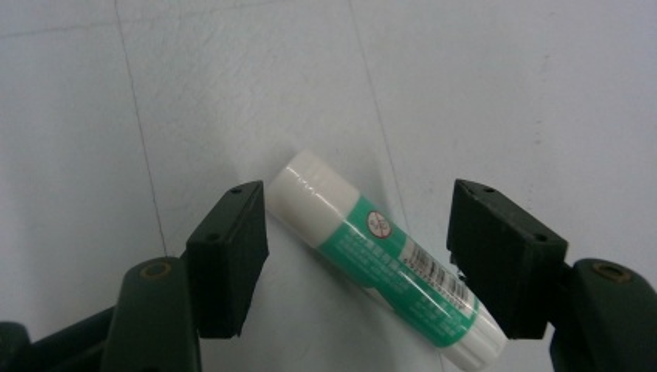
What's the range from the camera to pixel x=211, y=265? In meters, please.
The camera is separated from pixel x=211, y=265 by 0.067 meters.
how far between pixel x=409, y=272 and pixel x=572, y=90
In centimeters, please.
The distance of pixel x=409, y=272 from pixel x=572, y=90 is about 12.3 centimeters.
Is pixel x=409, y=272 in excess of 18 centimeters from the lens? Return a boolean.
false
